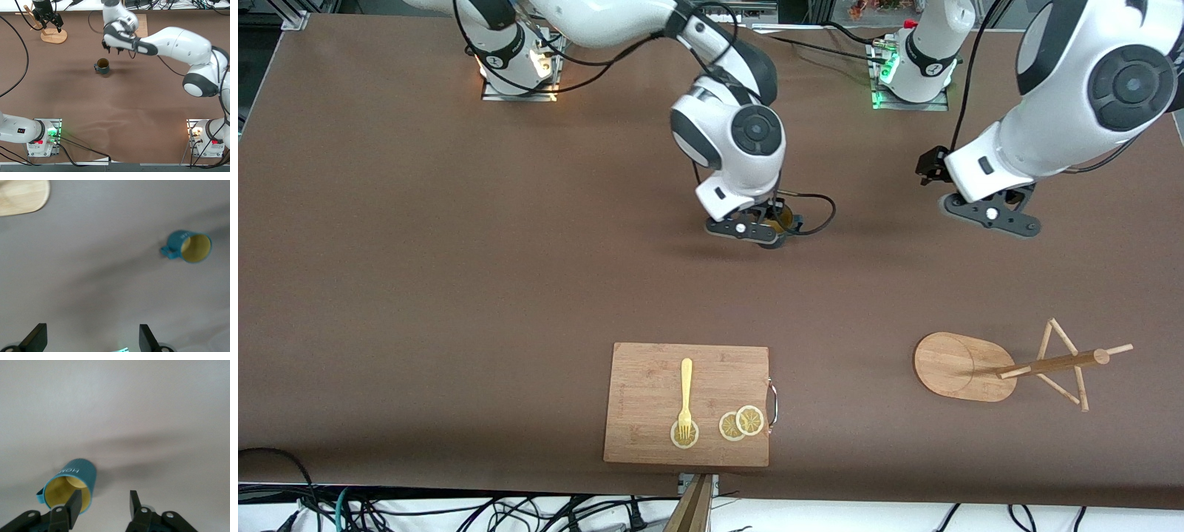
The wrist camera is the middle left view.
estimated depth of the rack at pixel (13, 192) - 42.1cm.
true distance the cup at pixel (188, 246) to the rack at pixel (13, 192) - 52.2cm.
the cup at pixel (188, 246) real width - 7.9cm.
